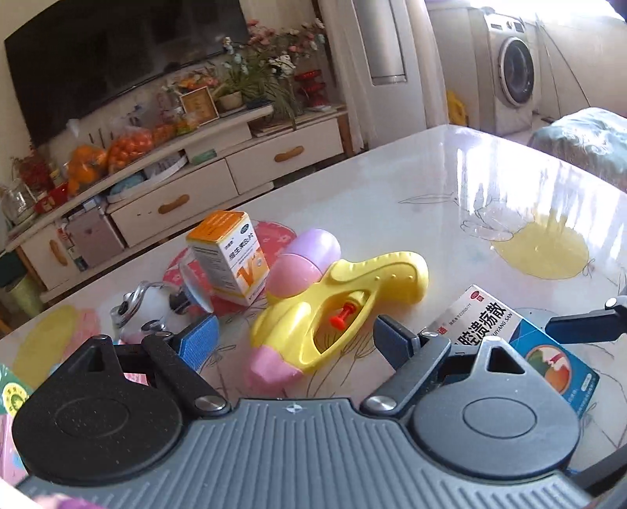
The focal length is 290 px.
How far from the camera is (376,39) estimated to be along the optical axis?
0.997 metres

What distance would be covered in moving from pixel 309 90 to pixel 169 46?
725mm

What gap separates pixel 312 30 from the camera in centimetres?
109.0

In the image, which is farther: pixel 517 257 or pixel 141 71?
pixel 141 71

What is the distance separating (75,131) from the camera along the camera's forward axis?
2.991 ft

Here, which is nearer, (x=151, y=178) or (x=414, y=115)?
(x=151, y=178)

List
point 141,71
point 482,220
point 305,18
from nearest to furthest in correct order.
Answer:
point 482,220, point 141,71, point 305,18

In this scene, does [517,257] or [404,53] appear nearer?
[517,257]

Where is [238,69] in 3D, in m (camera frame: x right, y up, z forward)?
(-0.293, 0.862, 1.158)

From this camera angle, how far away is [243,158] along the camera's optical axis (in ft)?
3.797

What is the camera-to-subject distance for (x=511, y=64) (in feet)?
3.331

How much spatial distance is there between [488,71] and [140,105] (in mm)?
1743

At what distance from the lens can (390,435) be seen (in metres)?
0.049

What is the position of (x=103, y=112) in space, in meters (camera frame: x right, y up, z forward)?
(-0.902, 0.636, 0.990)

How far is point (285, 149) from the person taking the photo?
3.991ft

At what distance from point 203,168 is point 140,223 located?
1.148ft

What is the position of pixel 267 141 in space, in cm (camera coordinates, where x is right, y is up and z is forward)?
(-14.0, 46.5, 116.6)

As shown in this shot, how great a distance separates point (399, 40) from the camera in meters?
0.990

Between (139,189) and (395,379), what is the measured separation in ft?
3.995

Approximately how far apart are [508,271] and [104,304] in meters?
0.366

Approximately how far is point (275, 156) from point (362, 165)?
91.4cm

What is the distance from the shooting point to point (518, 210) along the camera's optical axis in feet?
0.741

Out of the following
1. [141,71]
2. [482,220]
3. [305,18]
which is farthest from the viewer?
[305,18]
